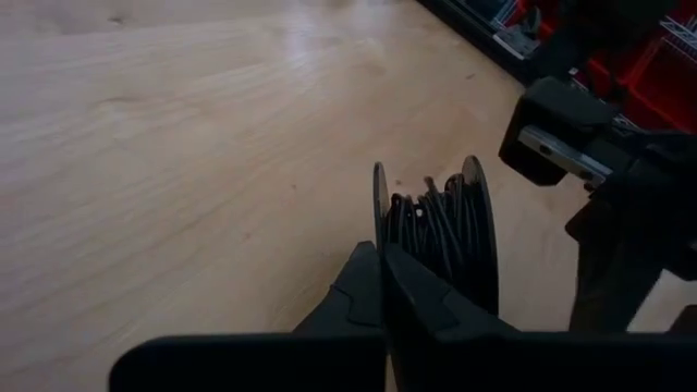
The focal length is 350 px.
(1) Q: distance between the spot at <581, 68> and the spot at <116, 227>?
A) 21.3 in
B) 31.8 in
Solution: A)
(2) Depth of the spot at <581, 68> from the viewer?
A) 18.0 in
B) 12.2 in
Solution: A)
(3) does the spot at <230, 202> sit closer to the lens than the spot at <455, 253> does
A) Yes
B) No
Solution: B)
(4) Of the two, the spot at <264, 77> and the spot at <116, 227>, which one is farther back?
A) the spot at <264, 77>
B) the spot at <116, 227>
Solution: A)
(5) dist the spot at <566, 91> to the spot at <613, 253>?
A) 2.7 in
B) 1.5 in
Solution: A)
